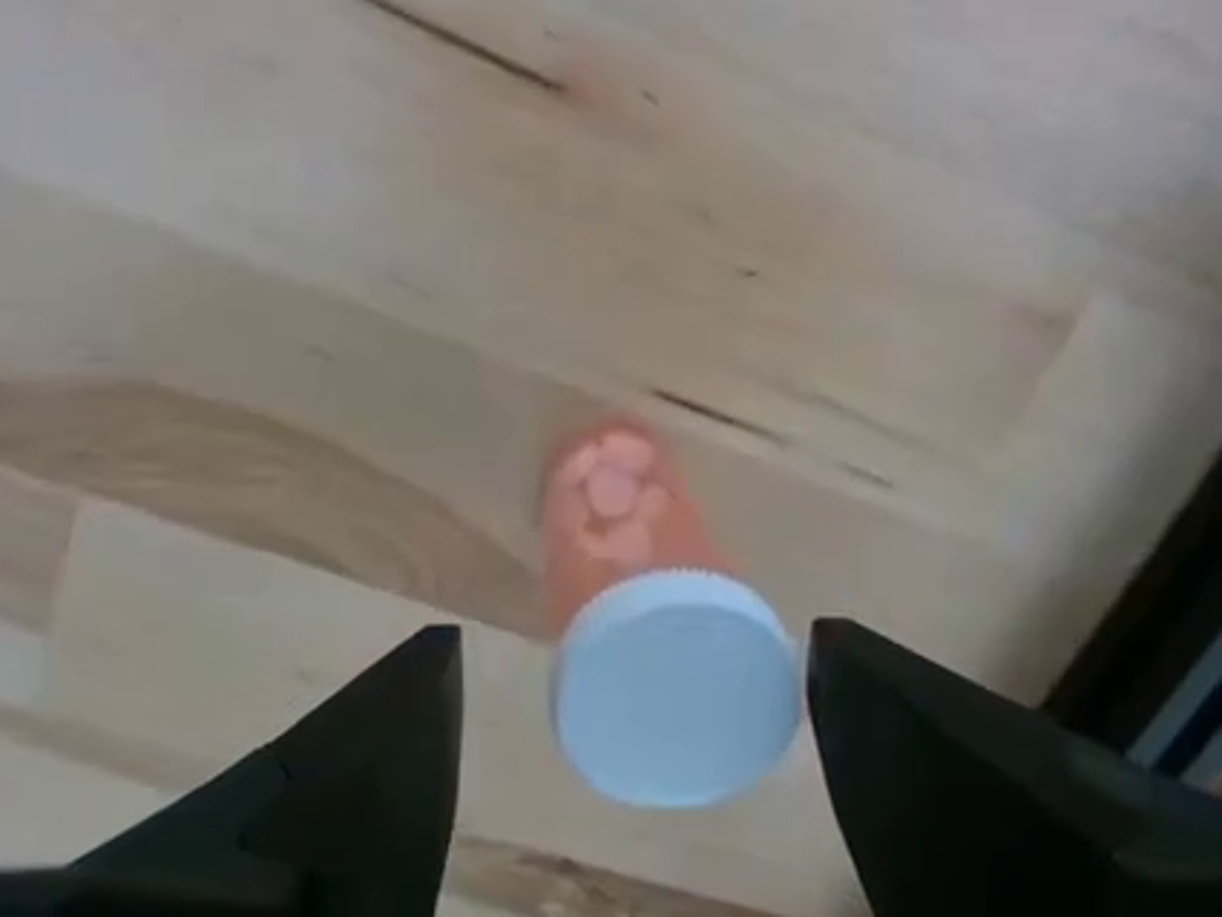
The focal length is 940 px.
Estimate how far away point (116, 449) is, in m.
0.15
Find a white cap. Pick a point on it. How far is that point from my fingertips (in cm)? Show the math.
Where the fingertips would meet: pixel (660, 671), depth ≈ 10.9 cm
White cap: pixel (677, 674), depth ≈ 9.4 cm
Ahead = object depth − fingertip depth = 9.4 − 10.9 = -1.5 cm
Right of the fingertips ≈ 0.0 cm
Down from the fingertips ≈ -0.2 cm
Total distance = √(ahead² + right² + down²) = √((-1.5)² + 0.0² + (-0.2)²) = 1.5 cm
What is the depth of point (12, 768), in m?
0.18
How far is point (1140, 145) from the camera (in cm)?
12.8
